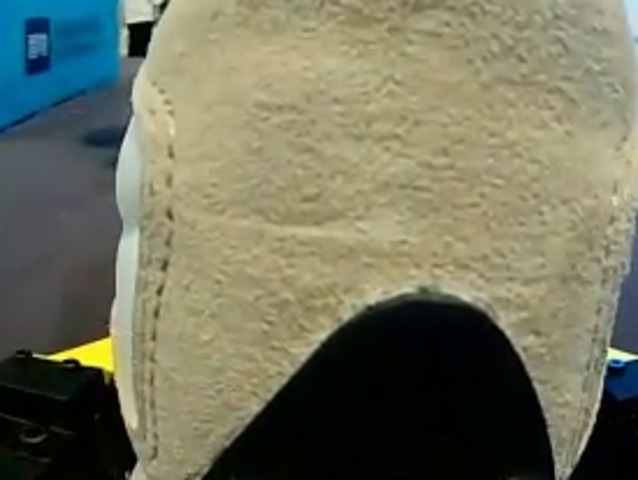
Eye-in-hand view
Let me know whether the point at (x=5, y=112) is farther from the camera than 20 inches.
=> nope
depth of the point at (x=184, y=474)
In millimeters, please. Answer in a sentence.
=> The z-distance from the camera to the point at (x=184, y=474) is 56 millimeters.
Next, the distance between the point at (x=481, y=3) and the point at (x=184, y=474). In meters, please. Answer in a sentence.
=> The estimated distance from the point at (x=184, y=474) to the point at (x=481, y=3) is 0.065 meters.
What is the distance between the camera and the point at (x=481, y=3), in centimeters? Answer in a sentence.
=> The depth of the point at (x=481, y=3) is 4.5 centimeters.
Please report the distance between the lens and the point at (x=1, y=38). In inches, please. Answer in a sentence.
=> The distance from the camera to the point at (x=1, y=38) is 13.2 inches.
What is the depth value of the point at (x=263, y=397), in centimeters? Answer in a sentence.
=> In this image, the depth of the point at (x=263, y=397) is roughly 5.3 centimeters.
